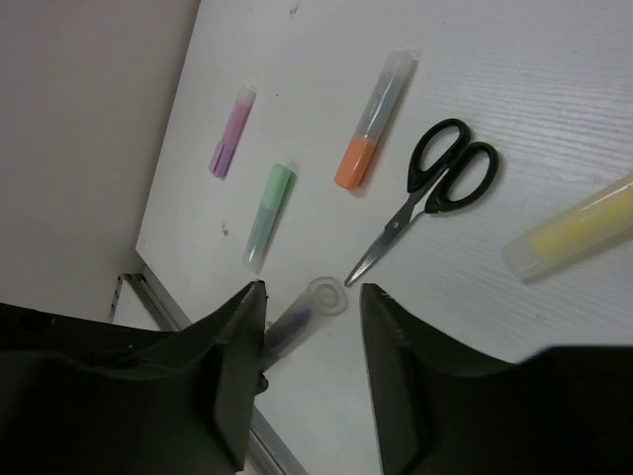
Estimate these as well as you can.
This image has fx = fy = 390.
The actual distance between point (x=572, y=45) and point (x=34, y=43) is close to 63.9 centimetres.
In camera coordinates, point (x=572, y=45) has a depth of 23.0 centimetres.
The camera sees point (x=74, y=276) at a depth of 67.1 centimetres.
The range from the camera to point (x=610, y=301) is 20.1 centimetres.
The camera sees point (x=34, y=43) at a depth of 53.4 centimetres.
